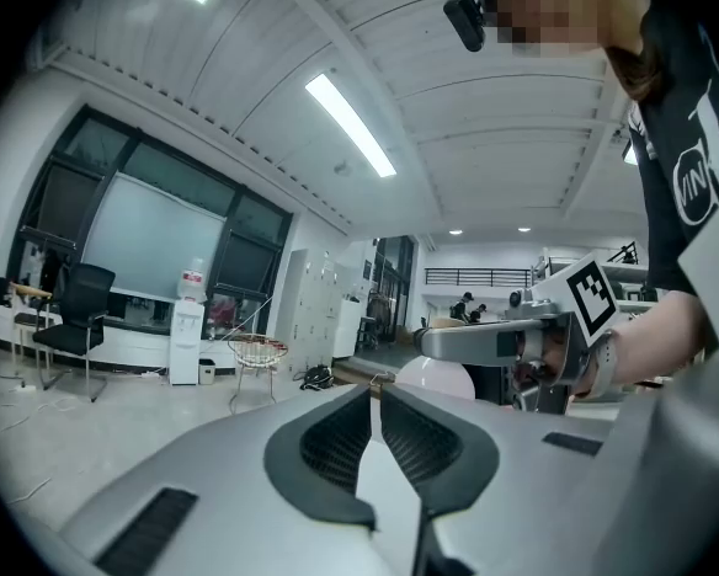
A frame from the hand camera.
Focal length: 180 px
[request] What's the z-distance of the surface at <459, 174> from the camera?
(A) 3.6 feet
(B) 6.3 feet
(C) 1.1 feet
(D) 2.0 feet
[reply] (B) 6.3 feet
[request] What's the z-distance of the surface at <331, 254> from the camera?
(A) 6.2 feet
(B) 11.7 feet
[reply] (B) 11.7 feet
[request] What's the z-distance of the surface at <297, 128> from the camera?
(A) 10.5 feet
(B) 5.5 feet
[reply] (B) 5.5 feet
[request] What's the z-distance of the surface at <393, 378> from the camera?
(A) 3.9 feet
(B) 8.3 feet
[reply] (B) 8.3 feet
